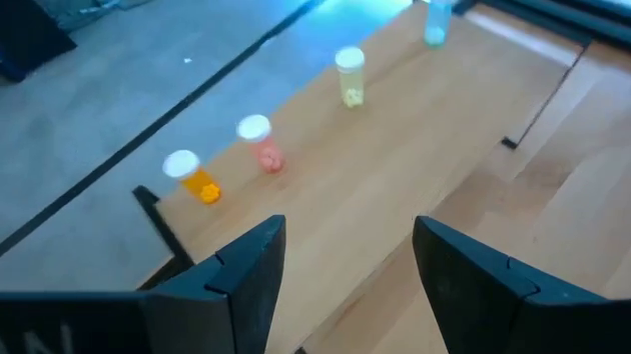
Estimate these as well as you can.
**Say the depth of the surface at (x=548, y=247).
A: 38.7 cm
B: 62.3 cm
C: 100.2 cm**
A: 38.7 cm

**In this picture, how far from the camera is the surface at (x=80, y=258)?
A: 58.9 cm
B: 90.8 cm
C: 139.9 cm**
C: 139.9 cm

**Distance between the surface at (x=548, y=247) and the surface at (x=443, y=264) please
A: 39.8 cm
B: 61.5 cm
C: 25.8 cm**
A: 39.8 cm

